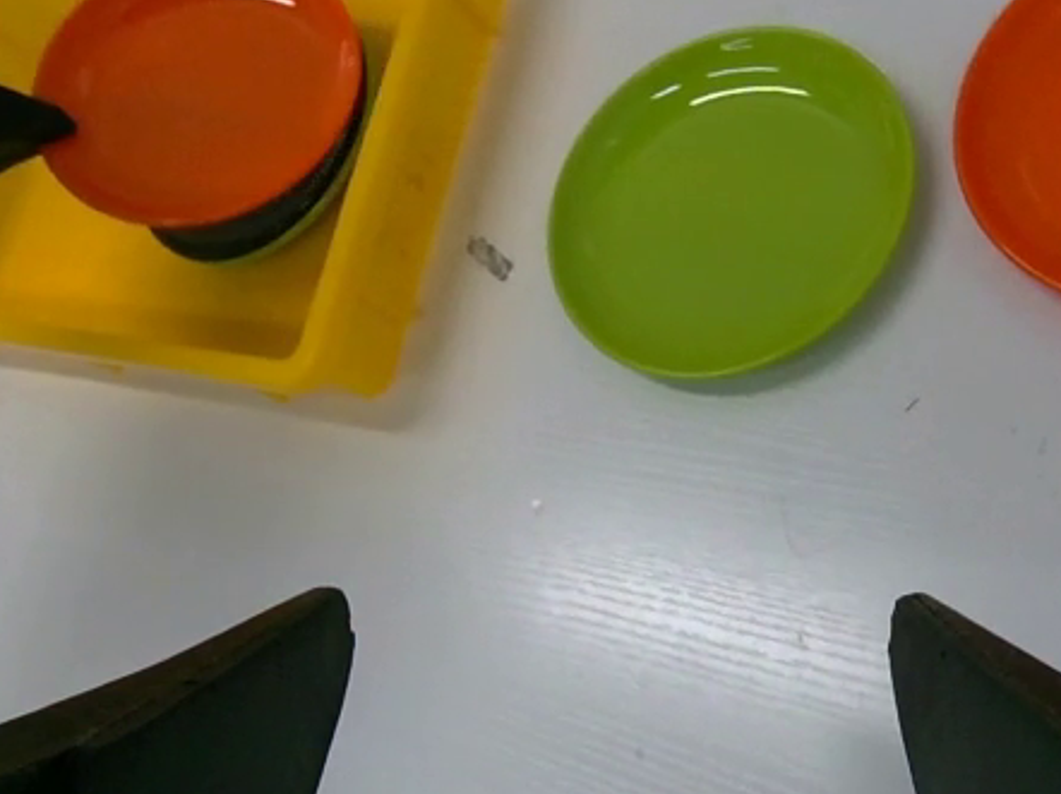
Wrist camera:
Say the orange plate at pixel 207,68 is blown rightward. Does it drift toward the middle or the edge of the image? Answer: The middle.
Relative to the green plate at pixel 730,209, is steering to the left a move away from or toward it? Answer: Away from.
